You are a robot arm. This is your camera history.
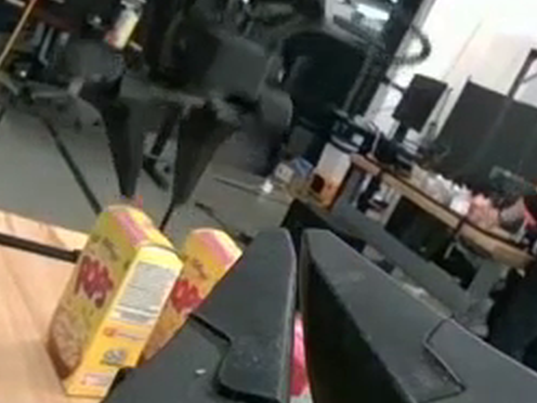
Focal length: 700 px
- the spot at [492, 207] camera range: 3.473 meters
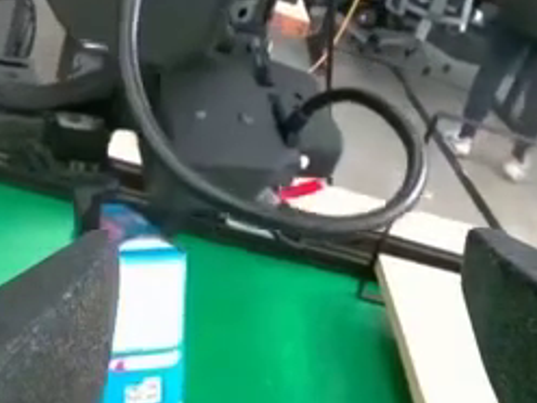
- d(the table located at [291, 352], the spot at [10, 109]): 0.316 meters
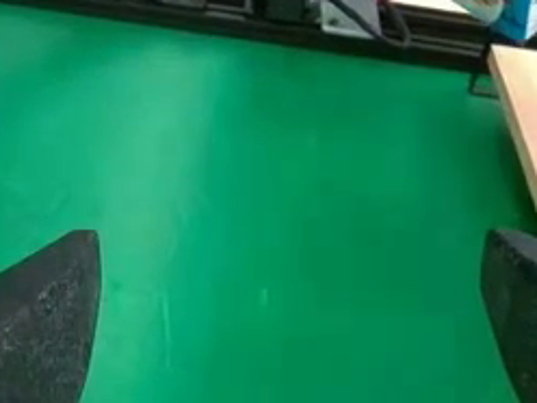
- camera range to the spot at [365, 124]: 0.519 meters
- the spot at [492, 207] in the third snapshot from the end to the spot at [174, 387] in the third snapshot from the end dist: 3.580 meters
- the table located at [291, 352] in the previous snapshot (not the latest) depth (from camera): 0.535 meters
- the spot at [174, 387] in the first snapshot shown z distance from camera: 0.063 meters
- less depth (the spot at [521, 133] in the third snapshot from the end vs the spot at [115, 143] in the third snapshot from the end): the spot at [115, 143] in the third snapshot from the end
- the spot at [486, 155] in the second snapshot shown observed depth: 3.701 meters
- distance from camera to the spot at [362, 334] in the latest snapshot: 0.388 meters
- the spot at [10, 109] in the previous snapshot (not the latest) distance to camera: 0.284 meters
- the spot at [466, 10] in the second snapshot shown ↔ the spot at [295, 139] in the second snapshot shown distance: 3.724 meters
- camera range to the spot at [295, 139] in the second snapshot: 0.294 meters
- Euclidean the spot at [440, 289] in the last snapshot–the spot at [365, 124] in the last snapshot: 0.149 meters
